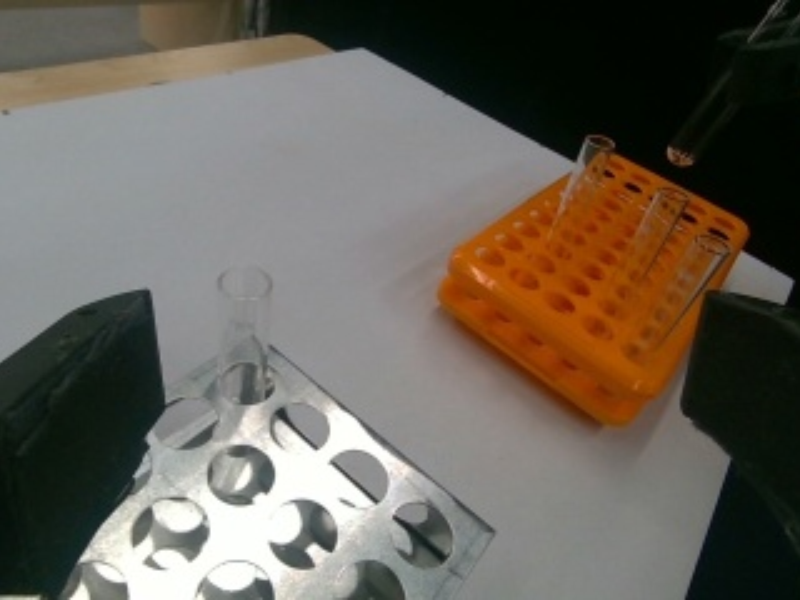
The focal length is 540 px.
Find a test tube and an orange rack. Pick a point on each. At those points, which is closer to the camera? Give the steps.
Test tube: pixel (246, 283), depth: about 15.2 cm
Orange rack: pixel (526, 291), depth: about 28.4 cm
Compare the depths: 15.2 < 28.4
Answer: test tube
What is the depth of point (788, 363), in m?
0.073
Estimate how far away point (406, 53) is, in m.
1.333
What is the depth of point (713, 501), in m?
0.271
